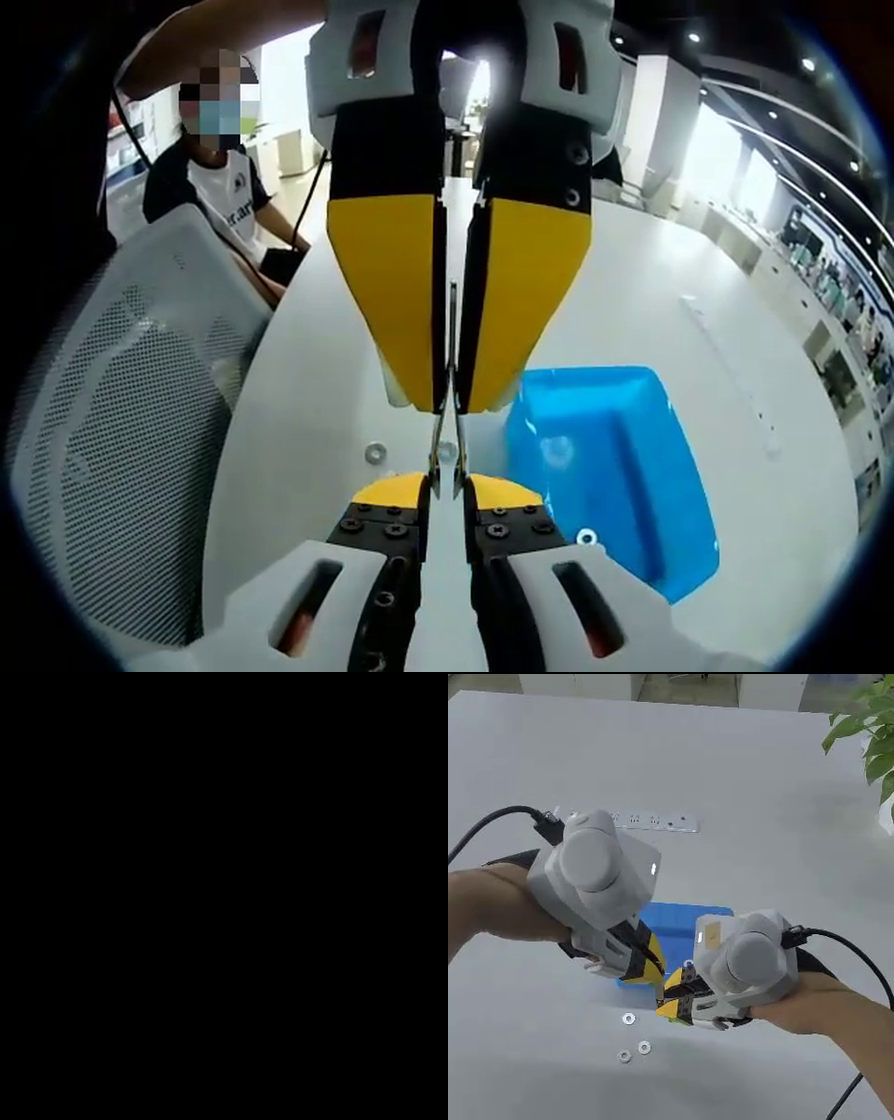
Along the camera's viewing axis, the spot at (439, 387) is 2.6 inches out.
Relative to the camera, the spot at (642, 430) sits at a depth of 7.4 inches.
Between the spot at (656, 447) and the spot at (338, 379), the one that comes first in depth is the spot at (656, 447).
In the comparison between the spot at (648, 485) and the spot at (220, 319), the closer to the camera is the spot at (648, 485).
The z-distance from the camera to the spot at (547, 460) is 7.4 inches.
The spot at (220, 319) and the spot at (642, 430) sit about 14.9 inches from each other.
